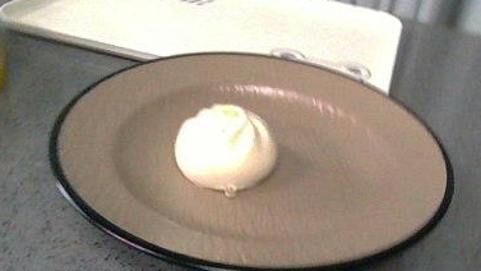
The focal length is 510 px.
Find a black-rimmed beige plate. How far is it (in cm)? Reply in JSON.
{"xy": [359, 185], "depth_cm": 30.2}
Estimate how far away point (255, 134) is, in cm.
27.7
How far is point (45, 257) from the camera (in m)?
0.259
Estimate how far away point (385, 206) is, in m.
0.270
